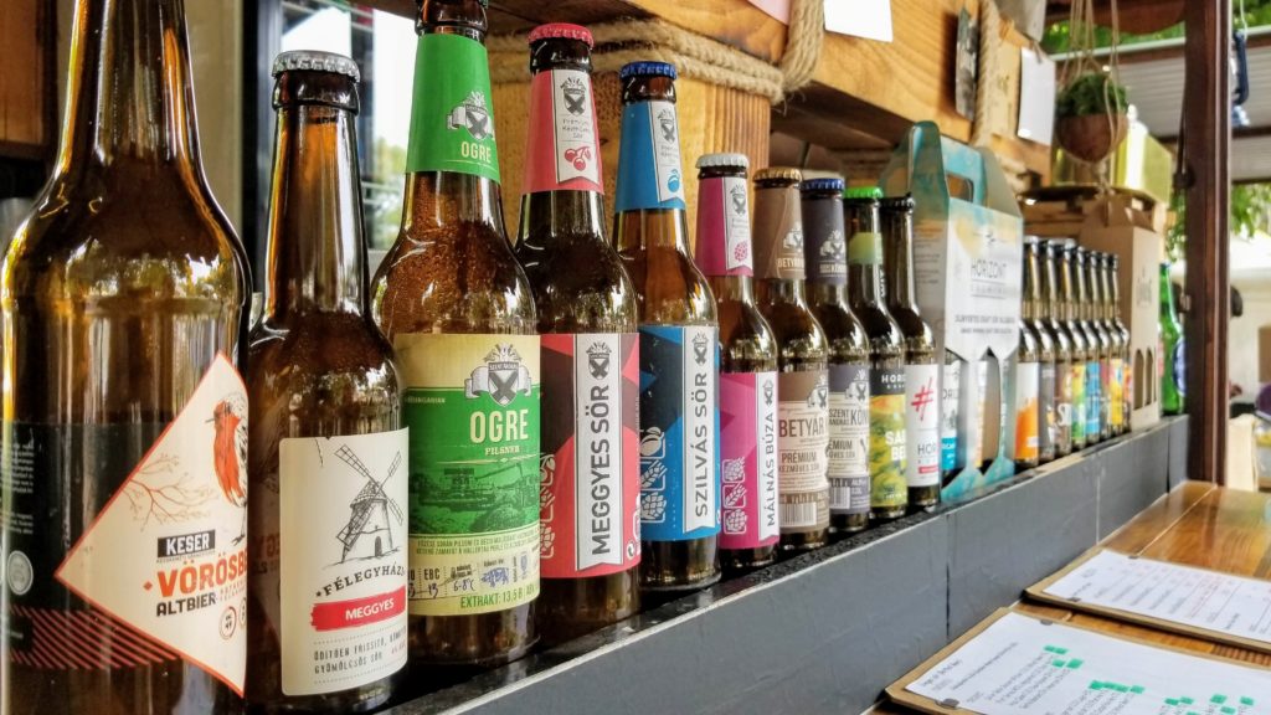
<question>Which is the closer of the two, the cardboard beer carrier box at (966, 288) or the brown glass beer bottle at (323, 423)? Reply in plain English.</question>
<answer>Checking the cardboard beer carrier box at (966, 288) against the brown glass beer bottle at (323, 423), the one with less depth is the brown glass beer bottle.</answer>
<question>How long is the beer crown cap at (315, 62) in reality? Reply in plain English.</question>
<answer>Judging from the image, the beer crown cap at (315, 62) is about 3.1 cm long.</answer>
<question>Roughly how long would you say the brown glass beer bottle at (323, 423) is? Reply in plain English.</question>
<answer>The real-world length of the brown glass beer bottle at (323, 423) comes to approximately 23.4 cm.</answer>
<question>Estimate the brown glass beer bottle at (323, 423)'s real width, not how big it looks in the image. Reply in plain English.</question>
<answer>The brown glass beer bottle at (323, 423) measures 5.3 cm across.</answer>
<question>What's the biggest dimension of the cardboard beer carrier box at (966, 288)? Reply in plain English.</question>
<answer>The physical length of the cardboard beer carrier box at (966, 288) comes to roughly 25.6 cm.</answer>
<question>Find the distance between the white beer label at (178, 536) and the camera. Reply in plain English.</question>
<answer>The photo places the white beer label at (178, 536) at a depth of 38.8 cm.</answer>
